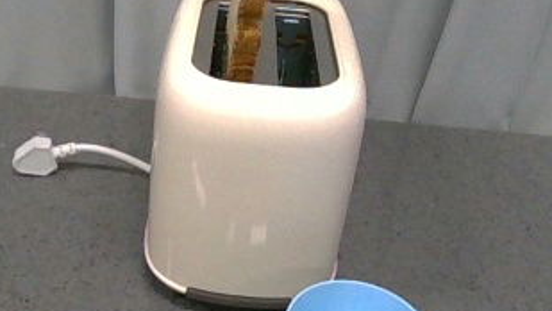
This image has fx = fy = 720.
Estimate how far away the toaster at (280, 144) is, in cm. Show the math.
Actual span ~ 12.3 cm
Edges: (155, 133), (357, 151)
Apparent span = sqrt((357 - 155)**2 + (151 - 133)**2) = 203 px
Depth = focal length * actual span / apparent span = 720 * 12.3 / 203 = 43.6 cm
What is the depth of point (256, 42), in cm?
41.1
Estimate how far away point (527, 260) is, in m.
0.556
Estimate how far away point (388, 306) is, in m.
0.400
